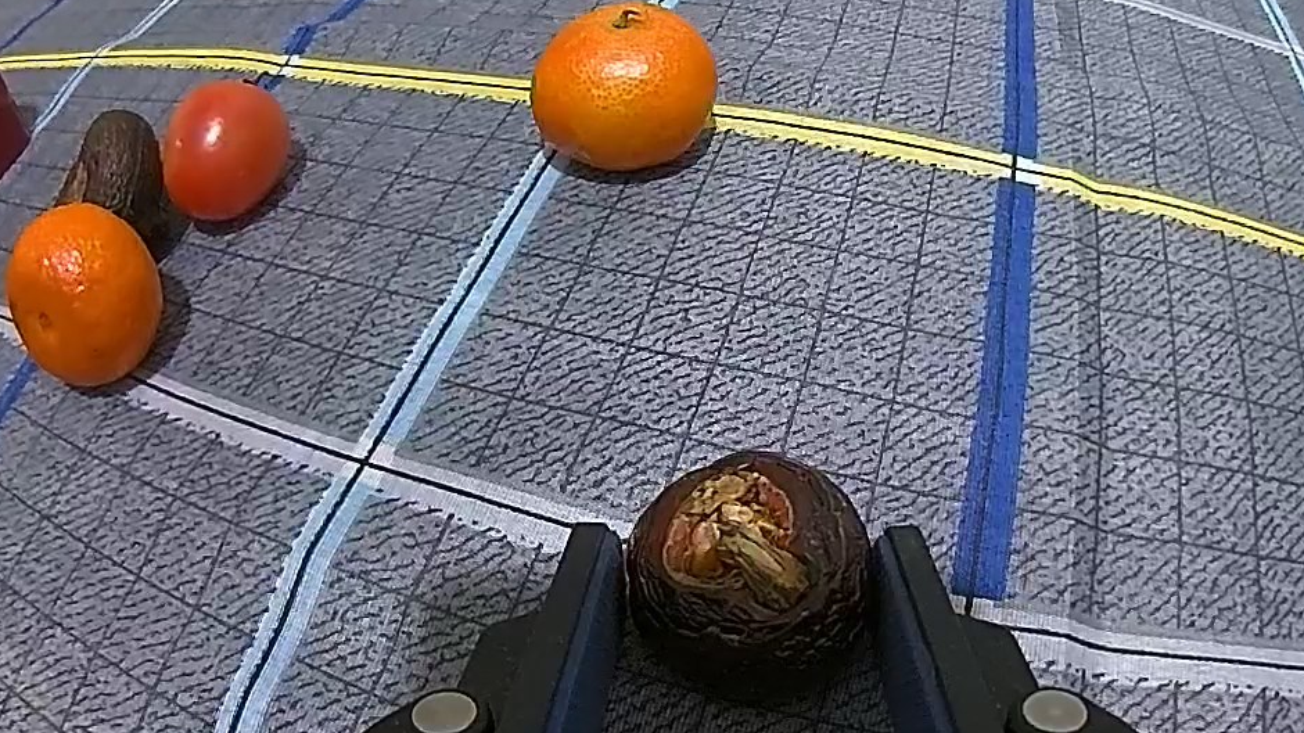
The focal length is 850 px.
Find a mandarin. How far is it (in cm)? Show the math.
Pixel: (622, 85)
Opposite edges: (531, 87), (715, 87)
Apparent span = 715 - 531 = 184 px
True span: about 3.9 cm
Distance from the camera = focal length * true span / apparent span = 850 * 3.9 / 184 = 18.0 cm
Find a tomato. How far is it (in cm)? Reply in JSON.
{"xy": [223, 147], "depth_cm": 16.4}
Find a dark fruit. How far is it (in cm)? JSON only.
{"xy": [114, 173], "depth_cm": 15.3}
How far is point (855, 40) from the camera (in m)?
0.223
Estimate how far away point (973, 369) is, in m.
0.152
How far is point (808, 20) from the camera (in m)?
0.230
